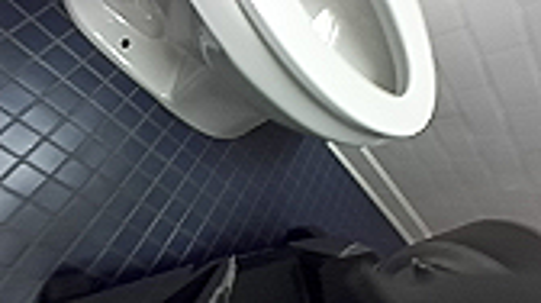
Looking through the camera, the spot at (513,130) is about 722 millimeters away.
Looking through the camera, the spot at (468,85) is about 686 millimeters away.
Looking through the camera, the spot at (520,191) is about 869 millimeters away.
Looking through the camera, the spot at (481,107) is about 717 millimeters away.
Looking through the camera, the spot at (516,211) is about 937 millimeters away.
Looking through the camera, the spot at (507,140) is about 752 millimeters away.
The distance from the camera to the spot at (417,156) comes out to 959 millimeters.
